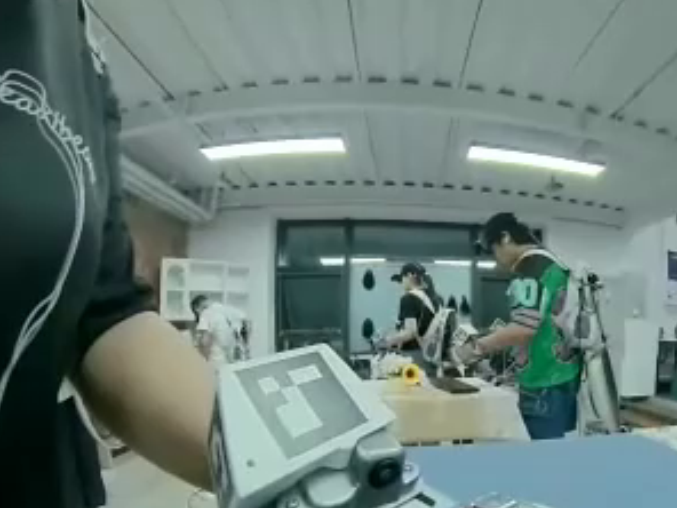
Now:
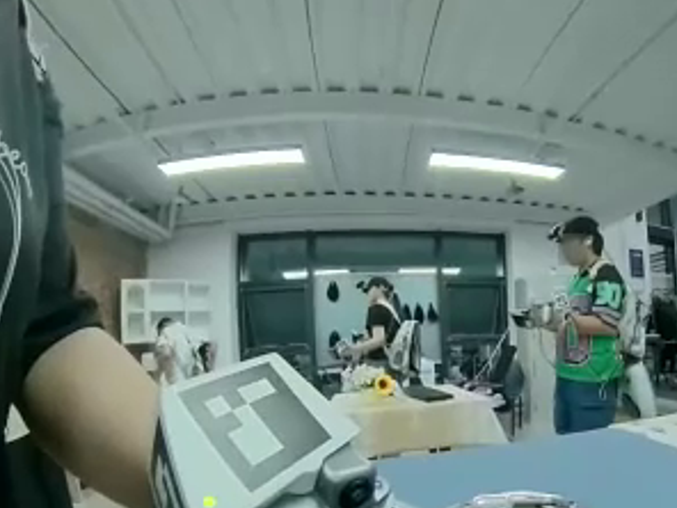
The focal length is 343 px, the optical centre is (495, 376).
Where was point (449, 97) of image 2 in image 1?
[489, 90]
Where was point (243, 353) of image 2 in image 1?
[280, 335]
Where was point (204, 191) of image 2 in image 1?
[246, 176]
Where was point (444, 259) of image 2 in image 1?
[480, 253]
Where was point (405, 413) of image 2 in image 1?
[430, 403]
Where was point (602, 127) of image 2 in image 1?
[644, 125]
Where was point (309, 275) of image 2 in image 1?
[346, 262]
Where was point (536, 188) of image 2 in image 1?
[575, 185]
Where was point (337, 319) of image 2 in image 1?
[371, 307]
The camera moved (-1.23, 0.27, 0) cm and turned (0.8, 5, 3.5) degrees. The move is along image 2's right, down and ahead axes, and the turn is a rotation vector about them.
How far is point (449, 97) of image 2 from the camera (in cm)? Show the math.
In image 1: (489, 90)
Lens distortion: too large to triangulate
Estimated depth: about 210.1 cm
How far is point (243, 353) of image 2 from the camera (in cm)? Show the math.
In image 1: (280, 335)
Lens distortion: too large to triangulate
Estimated depth: about 367.6 cm
